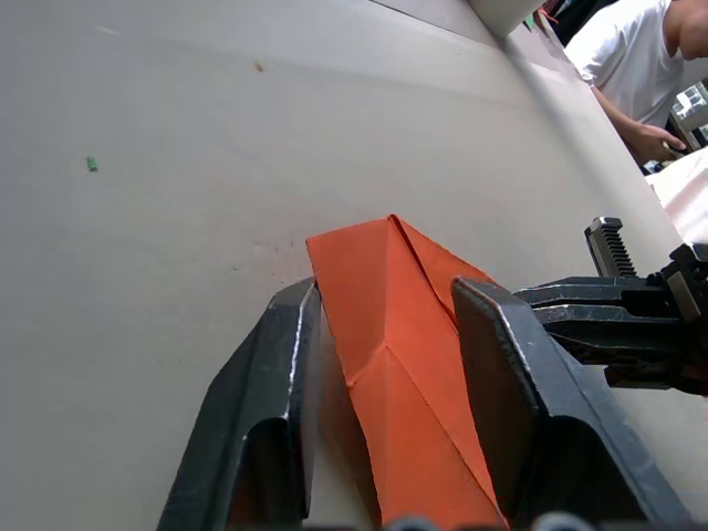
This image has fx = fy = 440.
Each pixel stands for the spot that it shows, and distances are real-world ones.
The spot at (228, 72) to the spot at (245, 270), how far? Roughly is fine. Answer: 90 mm
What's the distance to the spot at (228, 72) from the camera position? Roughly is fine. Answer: 175 mm
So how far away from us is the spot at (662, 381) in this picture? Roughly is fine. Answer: 183 mm
